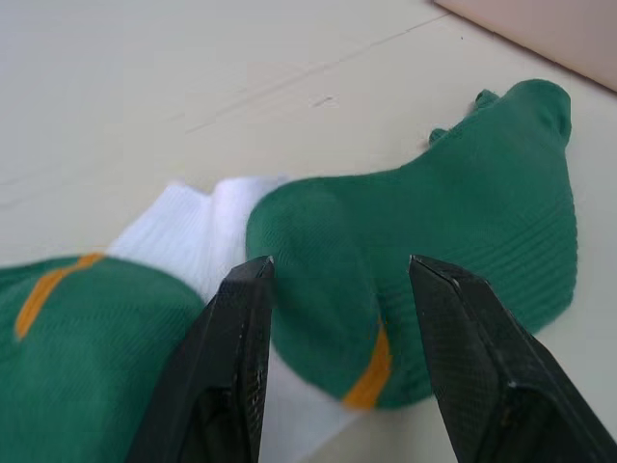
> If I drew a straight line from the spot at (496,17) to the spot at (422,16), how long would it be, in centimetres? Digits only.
5.1
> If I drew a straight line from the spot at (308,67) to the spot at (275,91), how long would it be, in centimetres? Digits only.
3.2
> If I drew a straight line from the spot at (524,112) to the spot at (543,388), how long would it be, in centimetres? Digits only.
14.7
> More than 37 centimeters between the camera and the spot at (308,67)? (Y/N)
N
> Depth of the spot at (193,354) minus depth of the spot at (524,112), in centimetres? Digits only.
-10.5
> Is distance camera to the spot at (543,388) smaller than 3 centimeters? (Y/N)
N
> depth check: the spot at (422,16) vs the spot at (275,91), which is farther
spot at (422,16)
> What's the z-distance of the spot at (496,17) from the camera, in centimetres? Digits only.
24.7
